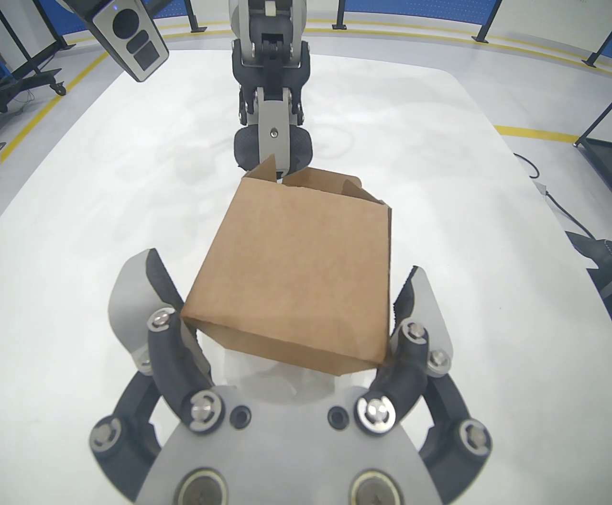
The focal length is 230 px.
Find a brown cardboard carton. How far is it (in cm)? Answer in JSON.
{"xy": [292, 283], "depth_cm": 9.8}
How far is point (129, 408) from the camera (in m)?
0.071
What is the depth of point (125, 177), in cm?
23.6
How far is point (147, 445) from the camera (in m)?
0.065
